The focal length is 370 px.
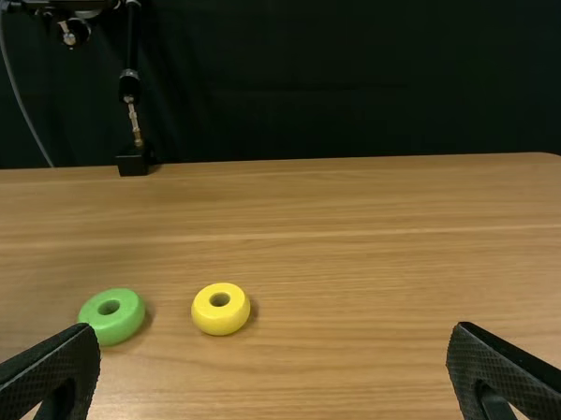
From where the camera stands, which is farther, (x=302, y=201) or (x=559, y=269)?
(x=302, y=201)

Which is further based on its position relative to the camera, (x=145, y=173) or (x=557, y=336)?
(x=145, y=173)

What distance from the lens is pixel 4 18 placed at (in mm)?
597

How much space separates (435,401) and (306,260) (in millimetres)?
175

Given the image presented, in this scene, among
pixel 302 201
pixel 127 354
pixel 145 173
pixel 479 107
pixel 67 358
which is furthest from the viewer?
pixel 479 107

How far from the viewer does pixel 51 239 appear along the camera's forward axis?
42.6cm

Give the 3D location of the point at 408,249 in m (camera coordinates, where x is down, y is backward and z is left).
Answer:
(0.043, -0.397, -0.139)

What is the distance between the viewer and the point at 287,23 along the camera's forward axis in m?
0.624

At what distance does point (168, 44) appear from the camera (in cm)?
64.1

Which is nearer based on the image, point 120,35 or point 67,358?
point 67,358

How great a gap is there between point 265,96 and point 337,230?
1.185ft

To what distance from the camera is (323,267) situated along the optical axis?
373 millimetres

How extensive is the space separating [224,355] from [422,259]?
0.225 meters

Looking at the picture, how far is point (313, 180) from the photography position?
0.553 metres

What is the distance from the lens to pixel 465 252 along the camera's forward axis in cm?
38.9

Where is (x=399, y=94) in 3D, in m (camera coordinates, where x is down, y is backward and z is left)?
(-0.217, -0.683, -0.222)

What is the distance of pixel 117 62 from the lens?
637 mm

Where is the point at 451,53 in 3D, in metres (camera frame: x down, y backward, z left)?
(-0.278, -0.648, -0.304)

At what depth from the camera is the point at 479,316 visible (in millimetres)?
311

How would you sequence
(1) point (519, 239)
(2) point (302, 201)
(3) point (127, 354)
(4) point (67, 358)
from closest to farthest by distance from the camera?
(4) point (67, 358) < (3) point (127, 354) < (1) point (519, 239) < (2) point (302, 201)

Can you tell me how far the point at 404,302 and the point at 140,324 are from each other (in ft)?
0.755

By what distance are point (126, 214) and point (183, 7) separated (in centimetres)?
38.1

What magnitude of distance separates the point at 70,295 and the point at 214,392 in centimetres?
18.6
